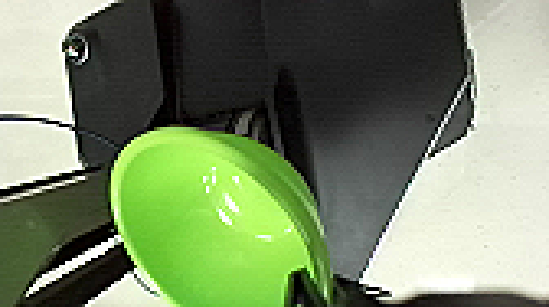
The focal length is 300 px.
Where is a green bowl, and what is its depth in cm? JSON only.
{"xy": [217, 223], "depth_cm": 18.5}
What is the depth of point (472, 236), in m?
0.635
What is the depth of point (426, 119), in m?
0.352
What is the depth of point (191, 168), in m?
0.172
